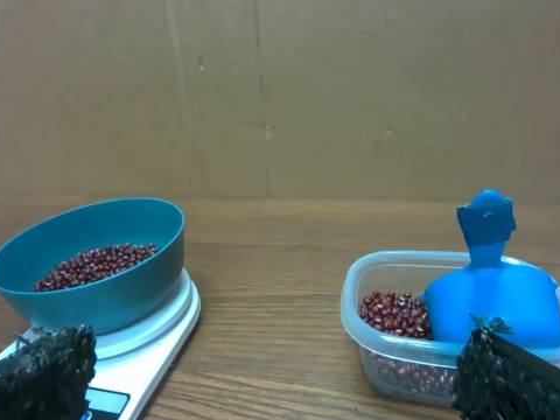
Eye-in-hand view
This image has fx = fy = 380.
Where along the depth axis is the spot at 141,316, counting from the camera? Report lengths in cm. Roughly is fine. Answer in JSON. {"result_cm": 33}
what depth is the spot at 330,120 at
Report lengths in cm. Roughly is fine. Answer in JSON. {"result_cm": 58}
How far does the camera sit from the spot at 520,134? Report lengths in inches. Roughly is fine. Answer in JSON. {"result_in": 21}
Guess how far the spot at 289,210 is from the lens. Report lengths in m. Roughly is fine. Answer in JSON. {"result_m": 0.61}
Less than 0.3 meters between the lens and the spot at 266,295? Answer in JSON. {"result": false}
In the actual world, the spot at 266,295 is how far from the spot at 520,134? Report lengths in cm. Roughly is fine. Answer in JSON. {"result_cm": 43}
